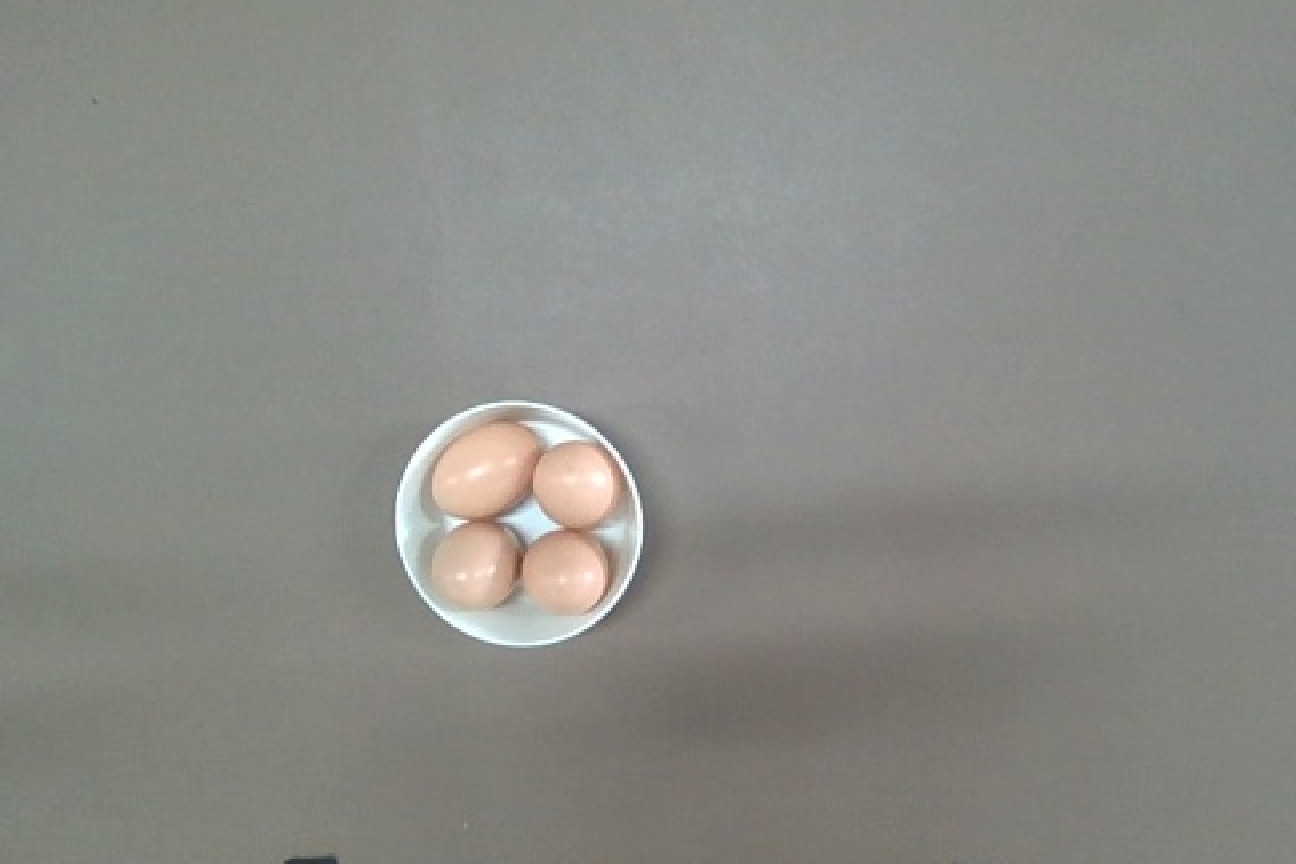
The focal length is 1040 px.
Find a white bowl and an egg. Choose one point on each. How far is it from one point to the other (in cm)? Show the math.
White bowl: at (518, 622), depth: about 50.7 cm
Egg: at (484, 476), depth: about 49.5 cm
Difference in the image plane: about 7.3 cm
Depth difference = 50.7 - 49.5 = 1.2 cm
Total distance = sqrt(difference in the image plane^2 + depth difference^2) = sqrt(7.3^2 + 1.2^2) = 7.4 cm
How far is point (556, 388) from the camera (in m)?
0.53
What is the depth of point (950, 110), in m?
0.50
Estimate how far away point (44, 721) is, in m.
0.56
